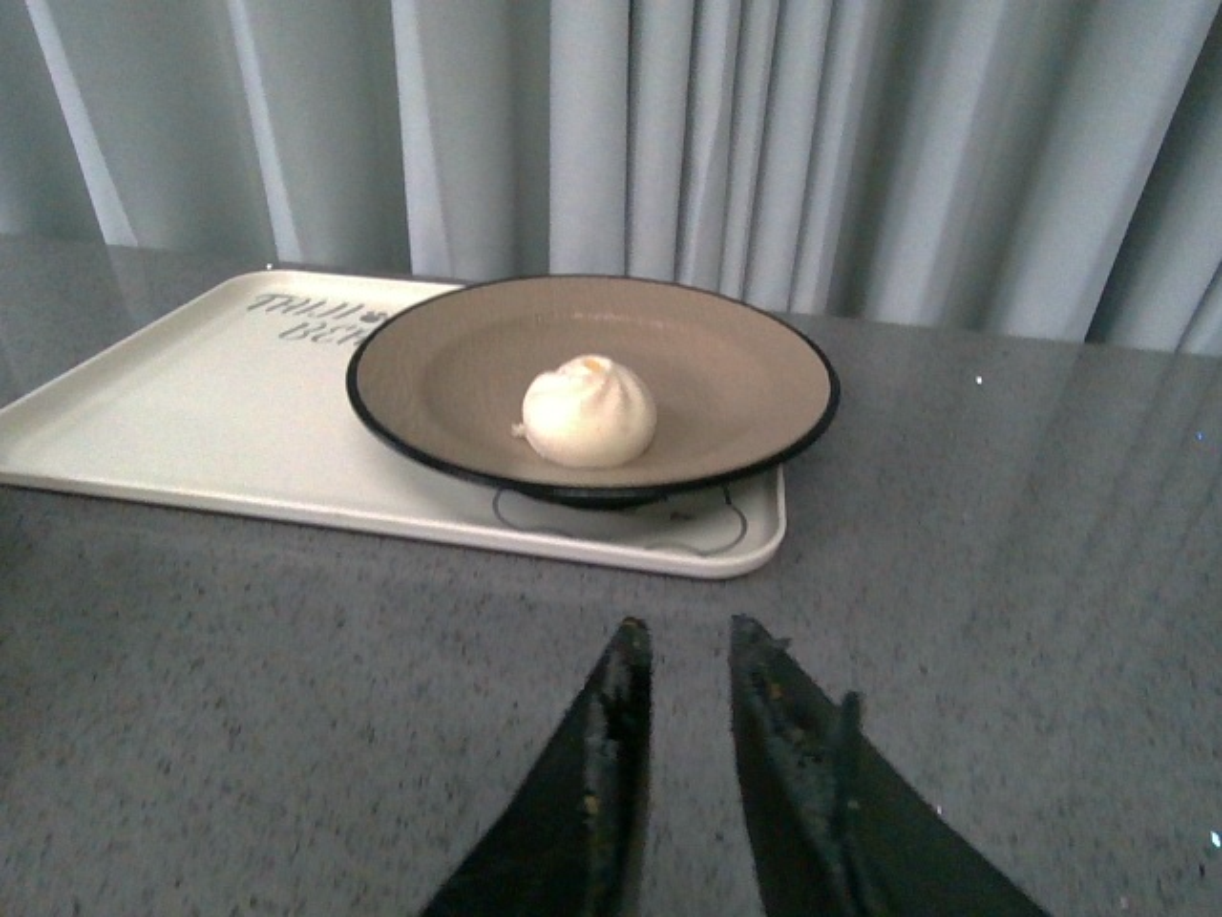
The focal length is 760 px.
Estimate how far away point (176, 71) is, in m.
0.582
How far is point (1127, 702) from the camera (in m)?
0.266
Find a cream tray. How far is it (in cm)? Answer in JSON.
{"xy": [172, 392], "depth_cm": 43.9}
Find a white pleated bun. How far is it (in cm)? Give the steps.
Location: (589, 411)
Edge pixels: (531, 385), (647, 443)
Span in pixels = sqrt((647 - 531)**2 + (443 - 385)**2) = 130 px
True span ~ 5.8 cm
Depth = focal length * true span / span in pixels = 760 * 5.8 / 130 = 33.9 cm
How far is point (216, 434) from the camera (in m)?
0.398
